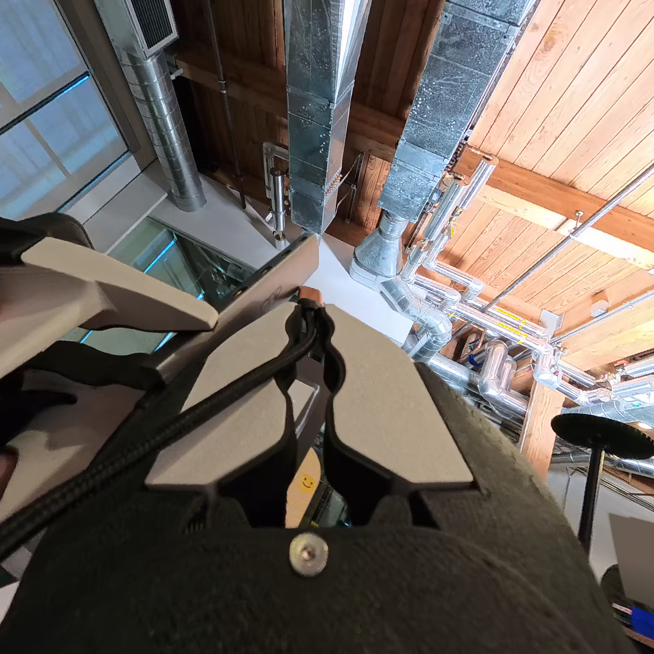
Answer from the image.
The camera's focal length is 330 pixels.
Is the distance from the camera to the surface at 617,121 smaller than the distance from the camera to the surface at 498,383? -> Yes
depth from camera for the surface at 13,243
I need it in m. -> ~0.09 metres
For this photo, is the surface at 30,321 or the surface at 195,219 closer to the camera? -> The surface at 30,321
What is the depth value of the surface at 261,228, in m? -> ~3.44 metres
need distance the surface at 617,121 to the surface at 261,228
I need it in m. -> ~2.79 metres
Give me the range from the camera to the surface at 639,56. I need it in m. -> ~1.69 metres
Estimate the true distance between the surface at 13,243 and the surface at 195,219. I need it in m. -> ~3.73 metres
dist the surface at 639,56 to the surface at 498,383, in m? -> ~2.42 metres
